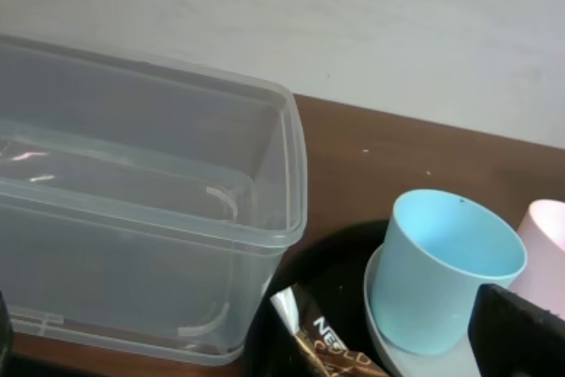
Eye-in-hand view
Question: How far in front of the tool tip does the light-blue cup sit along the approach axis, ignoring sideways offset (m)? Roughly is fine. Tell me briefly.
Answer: About 0.18 m along the axis.

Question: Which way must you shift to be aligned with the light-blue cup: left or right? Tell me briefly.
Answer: Right for the light-blue cup.

